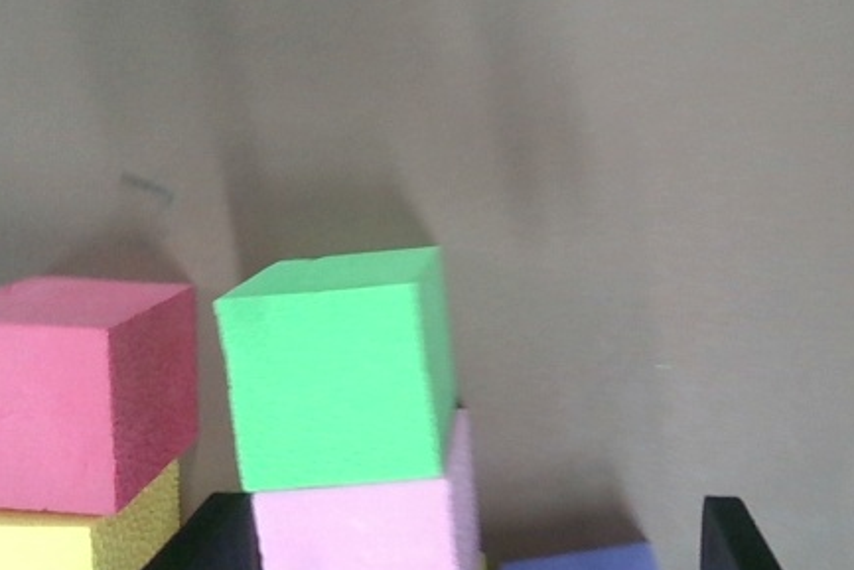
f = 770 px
Operator: Were this image turned on its side counterclockwise, would the pink block at pixel (56, 385) be shown below or above the green block at pixel (336, 342)?
Robot: below
Operator: To keep a tool well away from the green block at pixel (336, 342), on which side of the pink block at pixel (56, 385) should it wait, right or left in the image?
Robot: left
